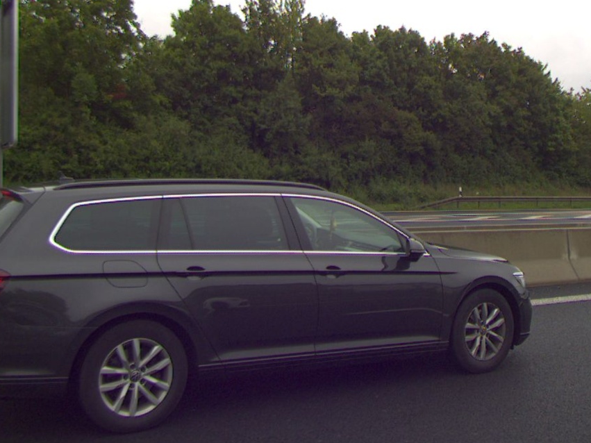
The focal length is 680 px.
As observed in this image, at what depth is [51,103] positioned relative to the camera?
35.1 metres

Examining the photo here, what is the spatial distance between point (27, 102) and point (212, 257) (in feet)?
105

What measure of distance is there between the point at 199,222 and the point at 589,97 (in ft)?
232

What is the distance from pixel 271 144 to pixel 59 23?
1292cm

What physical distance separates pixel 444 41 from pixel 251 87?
19.7 meters

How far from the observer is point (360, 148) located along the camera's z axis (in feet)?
142

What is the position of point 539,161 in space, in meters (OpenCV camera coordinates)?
(20.65, -4.90, 56.85)

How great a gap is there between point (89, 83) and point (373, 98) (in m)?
19.2

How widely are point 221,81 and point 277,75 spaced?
3.50 m

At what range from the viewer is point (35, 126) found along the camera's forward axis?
3323 centimetres

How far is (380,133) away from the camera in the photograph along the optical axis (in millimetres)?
44302

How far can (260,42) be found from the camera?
4383 centimetres

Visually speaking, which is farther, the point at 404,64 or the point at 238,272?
the point at 404,64

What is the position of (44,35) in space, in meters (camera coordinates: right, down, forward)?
(-12.72, -9.09, 34.58)

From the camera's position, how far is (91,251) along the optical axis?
403cm

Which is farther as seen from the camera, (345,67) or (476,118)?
(476,118)

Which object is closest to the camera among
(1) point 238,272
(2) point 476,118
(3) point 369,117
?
(1) point 238,272

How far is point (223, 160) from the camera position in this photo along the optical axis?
37741mm

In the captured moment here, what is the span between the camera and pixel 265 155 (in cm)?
3921

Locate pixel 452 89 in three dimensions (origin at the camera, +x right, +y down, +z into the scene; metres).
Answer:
(11.96, -9.65, 51.21)

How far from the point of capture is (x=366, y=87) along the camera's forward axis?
45.6 metres

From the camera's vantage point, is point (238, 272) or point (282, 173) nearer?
point (238, 272)

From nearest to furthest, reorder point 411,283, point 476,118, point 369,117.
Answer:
point 411,283, point 369,117, point 476,118
